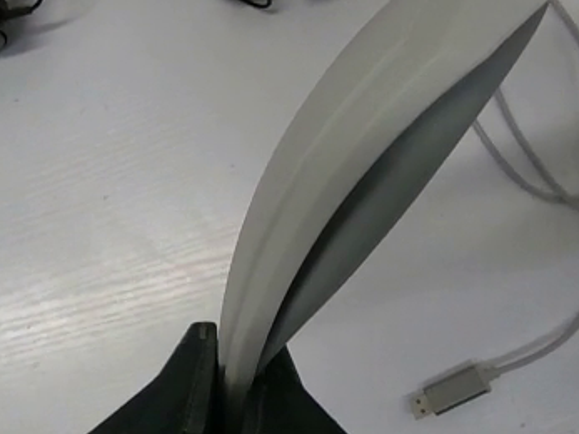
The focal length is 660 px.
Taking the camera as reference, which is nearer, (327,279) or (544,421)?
(327,279)

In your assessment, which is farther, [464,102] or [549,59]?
[549,59]

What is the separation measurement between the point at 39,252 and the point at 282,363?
311 mm

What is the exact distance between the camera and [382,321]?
388 millimetres

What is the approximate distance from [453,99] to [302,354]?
0.30 meters

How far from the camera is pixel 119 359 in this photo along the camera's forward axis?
38.3cm

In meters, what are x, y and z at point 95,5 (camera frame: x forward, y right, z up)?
(0.404, -0.118, 0.128)

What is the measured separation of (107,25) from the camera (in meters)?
0.40

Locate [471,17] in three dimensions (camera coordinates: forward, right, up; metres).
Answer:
(0.094, 0.025, 0.028)

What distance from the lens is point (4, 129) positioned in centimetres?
39.6

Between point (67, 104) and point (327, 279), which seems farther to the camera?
point (67, 104)

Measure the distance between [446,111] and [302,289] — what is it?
0.04 metres

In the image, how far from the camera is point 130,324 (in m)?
0.39

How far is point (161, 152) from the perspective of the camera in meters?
0.40

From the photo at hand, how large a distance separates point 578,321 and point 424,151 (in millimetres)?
333

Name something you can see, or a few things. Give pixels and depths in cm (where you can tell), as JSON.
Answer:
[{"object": "USB plug", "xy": [454, 394], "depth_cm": 37.9}, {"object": "wide band", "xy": [402, 80]}]

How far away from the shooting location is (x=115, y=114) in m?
0.40

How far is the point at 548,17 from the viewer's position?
0.41m
